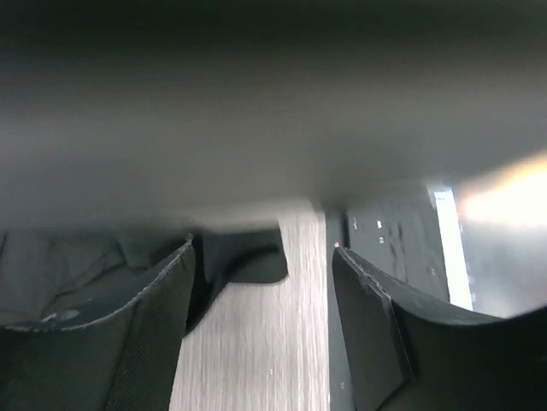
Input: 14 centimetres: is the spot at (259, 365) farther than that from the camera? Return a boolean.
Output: True
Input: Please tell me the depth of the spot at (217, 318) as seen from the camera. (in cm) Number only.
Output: 34.6
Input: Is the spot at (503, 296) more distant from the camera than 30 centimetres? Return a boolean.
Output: True
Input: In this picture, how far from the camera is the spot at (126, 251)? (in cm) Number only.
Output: 35.2
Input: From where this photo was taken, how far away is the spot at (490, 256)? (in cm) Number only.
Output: 37.4
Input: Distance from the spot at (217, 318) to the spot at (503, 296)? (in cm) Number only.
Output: 30.9
